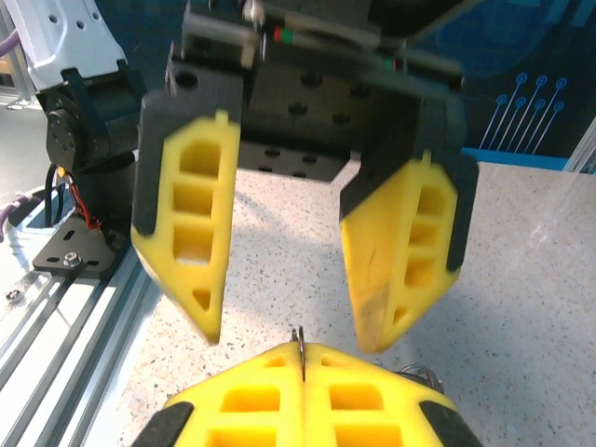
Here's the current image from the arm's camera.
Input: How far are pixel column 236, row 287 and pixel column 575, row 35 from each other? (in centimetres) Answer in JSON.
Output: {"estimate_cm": 67.3}
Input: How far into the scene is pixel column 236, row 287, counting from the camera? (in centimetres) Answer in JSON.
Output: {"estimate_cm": 34.1}
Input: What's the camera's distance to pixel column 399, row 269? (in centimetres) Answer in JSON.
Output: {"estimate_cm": 11.4}
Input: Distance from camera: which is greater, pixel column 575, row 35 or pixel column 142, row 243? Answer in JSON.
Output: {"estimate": "pixel column 575, row 35"}
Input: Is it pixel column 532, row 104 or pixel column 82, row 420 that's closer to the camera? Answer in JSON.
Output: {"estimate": "pixel column 82, row 420"}
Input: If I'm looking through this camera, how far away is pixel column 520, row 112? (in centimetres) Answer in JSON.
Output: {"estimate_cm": 66.3}
